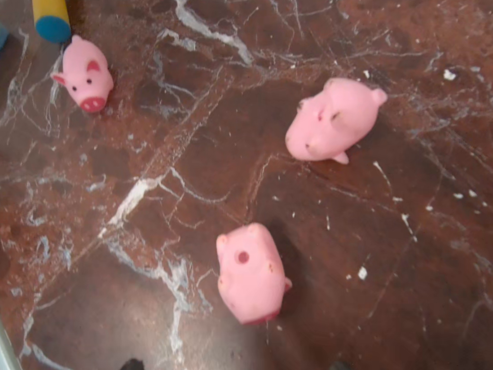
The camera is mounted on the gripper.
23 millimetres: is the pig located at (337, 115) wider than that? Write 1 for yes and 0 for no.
1

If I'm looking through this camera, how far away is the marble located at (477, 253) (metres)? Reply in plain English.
The marble located at (477, 253) is at a depth of 0.142 metres.

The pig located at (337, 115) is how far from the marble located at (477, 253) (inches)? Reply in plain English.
Between the marble located at (477, 253) and the pig located at (337, 115), the distance is 3.5 inches.

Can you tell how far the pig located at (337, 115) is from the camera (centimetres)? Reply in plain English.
The estimated depth of the pig located at (337, 115) from the camera is 13.9 centimetres.

